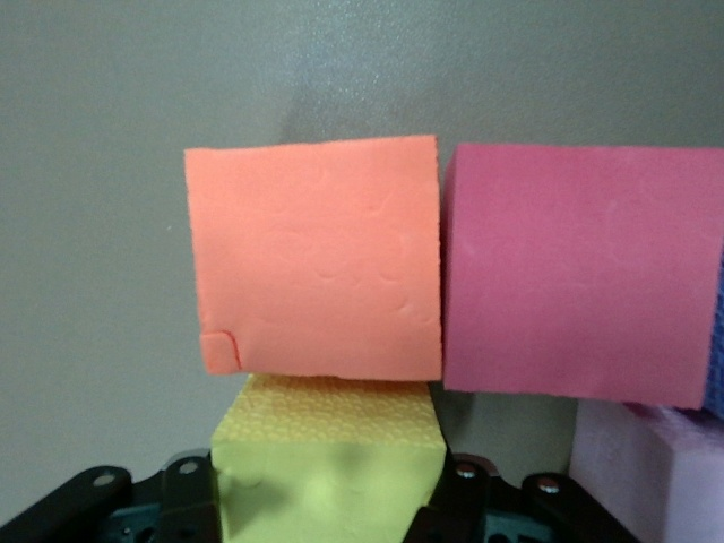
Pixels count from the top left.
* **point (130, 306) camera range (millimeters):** 180
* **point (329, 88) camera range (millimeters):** 158
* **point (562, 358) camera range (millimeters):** 103
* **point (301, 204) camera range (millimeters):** 106
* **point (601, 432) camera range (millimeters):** 143
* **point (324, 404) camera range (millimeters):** 126
